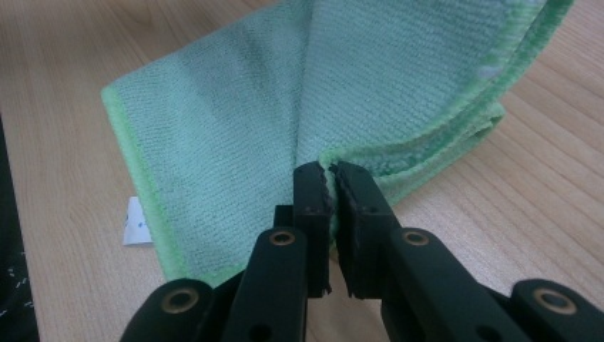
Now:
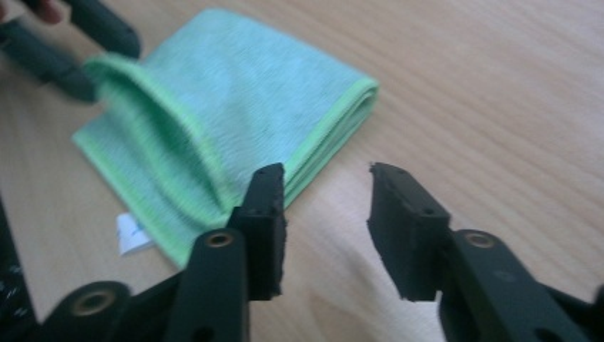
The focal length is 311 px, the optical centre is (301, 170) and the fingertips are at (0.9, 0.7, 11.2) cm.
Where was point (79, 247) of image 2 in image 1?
[88, 243]
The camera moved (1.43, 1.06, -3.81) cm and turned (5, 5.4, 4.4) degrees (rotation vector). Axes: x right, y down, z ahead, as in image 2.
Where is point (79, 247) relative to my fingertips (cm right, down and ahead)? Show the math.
Match in image 1: (88, 243)
Lens distortion: small
Without the rotation = (88, 243) rotated by (-5, -5.4, -4.4) degrees = (43, 298)
Shift in y = 298 − 247 = 51 px
Pixels from centre = 298 − 170 = 128 px
Depth = (focal length × move down − pixels from centre × move ahead) ÷ shift = (311 × 1.06 − 128 × (-3.81)) ÷ 51 = (329.66 − (-487.68)) ÷ 51 = 817.34 ÷ 51 = 16.0 cm
Right of the camera ≈ -11.6 cm
Down from the camera ≈ 4.0 cm
Offset = (right, down, depth) − fingertips = (-11.6, 4.0, 16.0) − (0.9, 0.7, 11.2) = (-12.5, 3.3, 4.8) cm
If I closed now, would that point be between the fingertips? no
